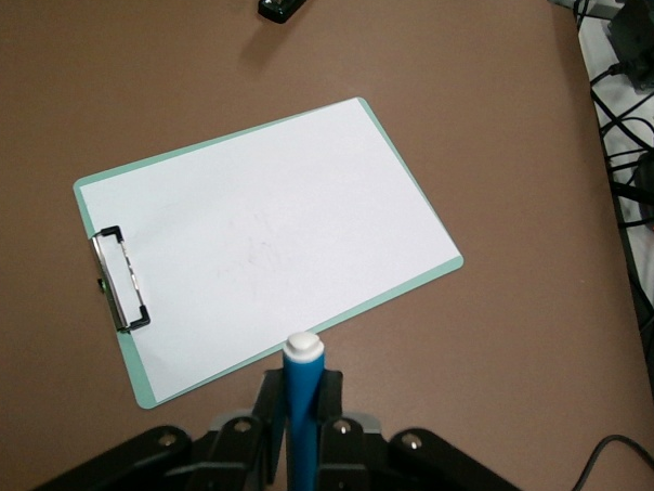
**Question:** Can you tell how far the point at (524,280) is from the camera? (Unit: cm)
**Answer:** 40.4 centimetres

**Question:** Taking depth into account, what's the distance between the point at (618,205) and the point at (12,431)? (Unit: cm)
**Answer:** 60.9 centimetres

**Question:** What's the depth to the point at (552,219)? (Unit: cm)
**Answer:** 43.7 centimetres

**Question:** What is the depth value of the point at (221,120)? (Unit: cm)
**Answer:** 43.8 centimetres

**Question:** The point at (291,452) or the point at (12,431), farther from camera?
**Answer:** The point at (12,431)

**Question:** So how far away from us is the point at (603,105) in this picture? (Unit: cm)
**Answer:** 49.6 centimetres

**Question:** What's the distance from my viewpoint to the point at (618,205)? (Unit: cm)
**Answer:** 46.6 centimetres

